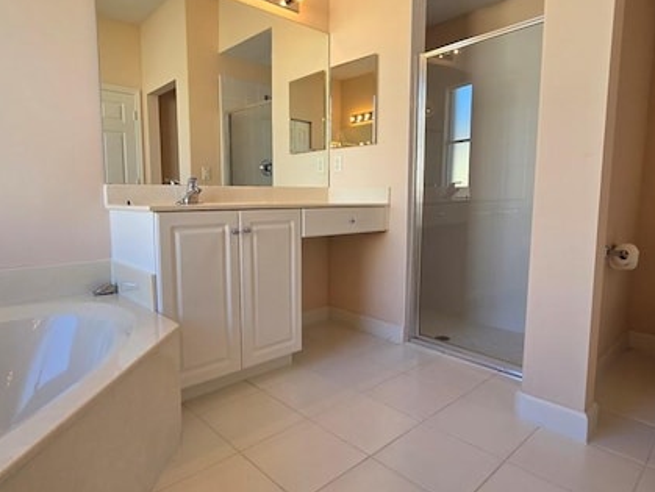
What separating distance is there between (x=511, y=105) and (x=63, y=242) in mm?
2453

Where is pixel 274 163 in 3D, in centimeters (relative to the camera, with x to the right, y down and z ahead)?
(-34, -51, 249)

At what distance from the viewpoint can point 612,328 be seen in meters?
2.18

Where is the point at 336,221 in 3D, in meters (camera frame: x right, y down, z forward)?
(0.04, -0.13, 2.17)

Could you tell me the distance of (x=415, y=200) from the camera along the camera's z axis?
2.38 metres

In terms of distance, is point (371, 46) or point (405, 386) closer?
point (405, 386)

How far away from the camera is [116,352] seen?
1204 mm

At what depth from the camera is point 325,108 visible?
2.66m

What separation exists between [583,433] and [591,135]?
1.05m

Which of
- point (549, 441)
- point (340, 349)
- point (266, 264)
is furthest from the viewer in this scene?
point (340, 349)

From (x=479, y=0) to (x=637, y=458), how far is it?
2.73m

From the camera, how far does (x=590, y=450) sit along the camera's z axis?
1460mm

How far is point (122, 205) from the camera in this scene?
1795mm

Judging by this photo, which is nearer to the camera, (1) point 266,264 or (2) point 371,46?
(1) point 266,264

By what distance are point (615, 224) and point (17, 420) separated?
8.53 ft

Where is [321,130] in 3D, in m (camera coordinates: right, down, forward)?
(-0.05, -0.76, 2.66)

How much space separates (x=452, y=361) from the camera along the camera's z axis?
222 cm

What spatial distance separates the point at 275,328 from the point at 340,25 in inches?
75.8

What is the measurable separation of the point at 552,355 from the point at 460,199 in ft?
3.90

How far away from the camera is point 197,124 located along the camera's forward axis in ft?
6.90

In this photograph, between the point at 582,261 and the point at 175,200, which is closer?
the point at 582,261

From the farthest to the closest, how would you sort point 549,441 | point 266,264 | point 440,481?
point 266,264 → point 549,441 → point 440,481

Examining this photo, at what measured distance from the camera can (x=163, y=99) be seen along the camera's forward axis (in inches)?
76.9
